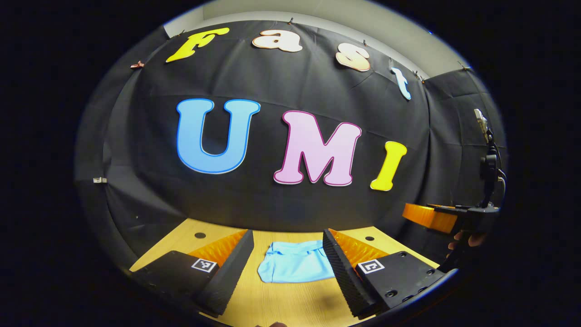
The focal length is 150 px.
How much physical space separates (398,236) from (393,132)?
77.8cm

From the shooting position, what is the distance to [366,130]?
1.830ft

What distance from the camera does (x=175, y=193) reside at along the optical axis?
50.6 cm

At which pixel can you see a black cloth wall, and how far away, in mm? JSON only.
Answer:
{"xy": [272, 209], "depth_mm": 602}

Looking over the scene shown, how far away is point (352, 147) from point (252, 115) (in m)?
0.425

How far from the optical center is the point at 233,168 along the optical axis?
512 millimetres

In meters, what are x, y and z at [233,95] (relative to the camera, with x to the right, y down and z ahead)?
(-0.207, -0.297, 0.442)

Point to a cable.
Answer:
(504, 176)

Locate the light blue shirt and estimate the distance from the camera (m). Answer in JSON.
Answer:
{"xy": [296, 268], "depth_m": 0.398}

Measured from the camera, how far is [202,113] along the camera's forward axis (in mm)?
432

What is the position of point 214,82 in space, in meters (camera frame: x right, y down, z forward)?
(-0.290, -0.365, 0.412)

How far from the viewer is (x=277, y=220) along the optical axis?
24.65 inches

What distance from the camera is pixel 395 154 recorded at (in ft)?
1.983

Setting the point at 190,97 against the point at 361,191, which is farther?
the point at 361,191

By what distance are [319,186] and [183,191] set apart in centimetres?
60.3

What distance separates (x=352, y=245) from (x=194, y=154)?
0.565 m

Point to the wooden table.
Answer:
[282,304]

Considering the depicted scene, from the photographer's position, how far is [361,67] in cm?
45.2

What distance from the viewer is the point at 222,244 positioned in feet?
0.333
